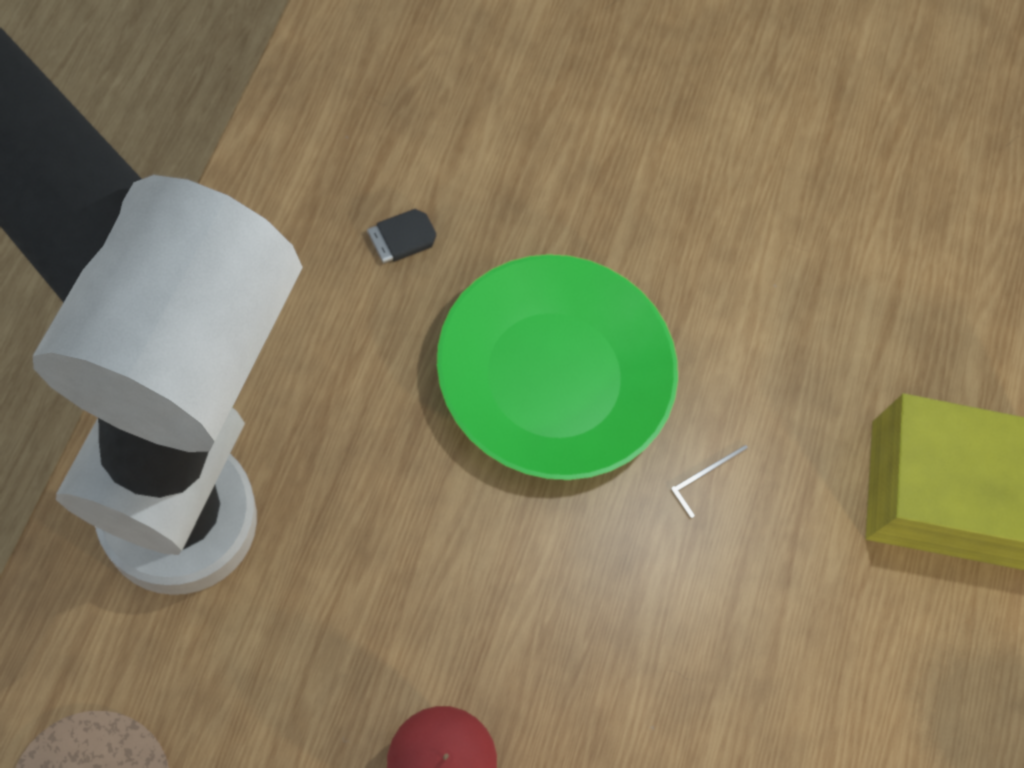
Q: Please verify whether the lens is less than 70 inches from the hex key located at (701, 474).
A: Yep
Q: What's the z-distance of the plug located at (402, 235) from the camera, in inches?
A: 36.2 inches
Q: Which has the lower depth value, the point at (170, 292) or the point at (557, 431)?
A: The point at (170, 292)
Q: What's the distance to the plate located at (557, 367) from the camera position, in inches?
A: 35.5 inches
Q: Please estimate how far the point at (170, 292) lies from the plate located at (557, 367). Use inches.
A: 18.2 inches
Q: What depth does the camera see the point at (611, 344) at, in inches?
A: 35.9 inches
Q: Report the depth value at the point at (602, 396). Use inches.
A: 35.3 inches
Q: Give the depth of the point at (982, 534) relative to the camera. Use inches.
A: 32.9 inches
